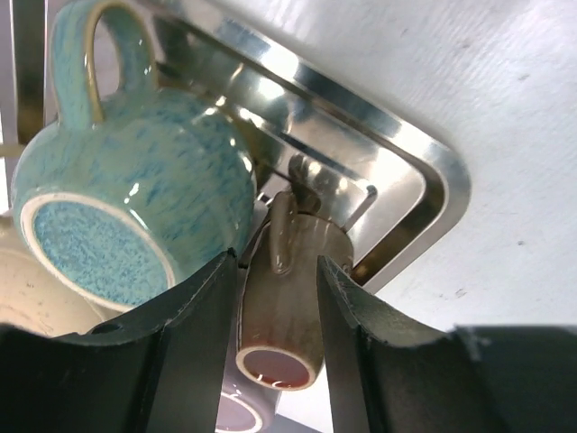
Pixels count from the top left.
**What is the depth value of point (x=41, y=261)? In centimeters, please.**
approx. 16.1 centimeters

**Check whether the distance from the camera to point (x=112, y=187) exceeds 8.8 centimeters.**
yep

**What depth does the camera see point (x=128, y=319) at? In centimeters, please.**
approx. 8.0 centimeters

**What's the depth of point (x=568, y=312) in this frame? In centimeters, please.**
approx. 22.7 centimeters

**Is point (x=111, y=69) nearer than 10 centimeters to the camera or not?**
nope

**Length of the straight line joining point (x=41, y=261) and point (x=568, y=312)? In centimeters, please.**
approx. 30.5 centimeters

